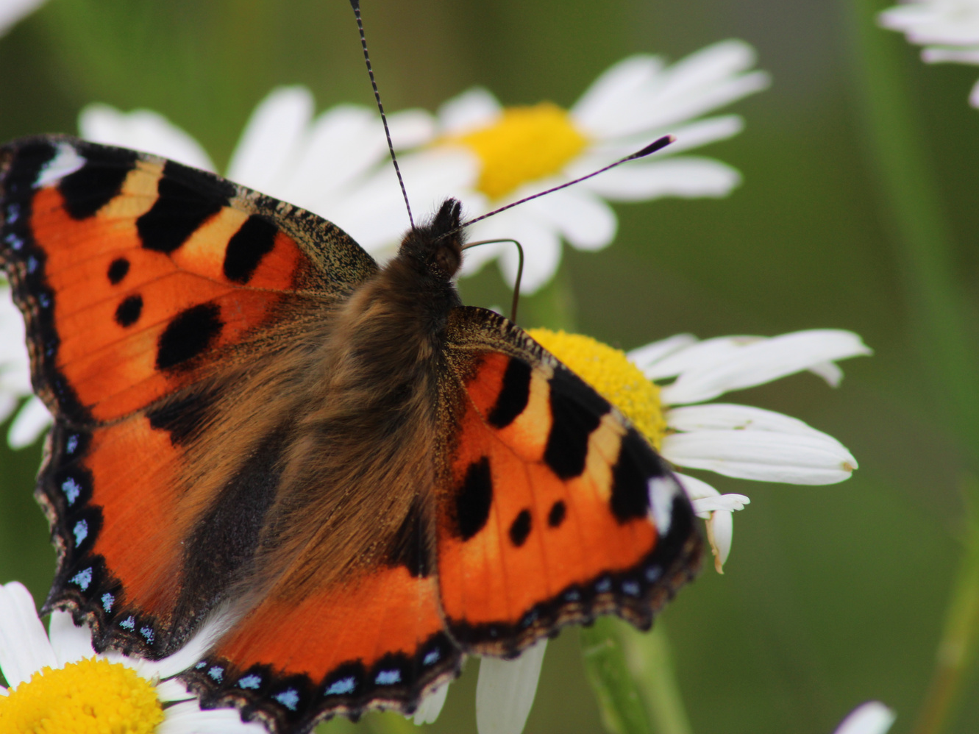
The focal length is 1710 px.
Q: Identify the one closer to the camera: the daisy flower at (259, 162) or the white daisy petal at (762, 362). Answer in JSON.
A: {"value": "white daisy petal"}
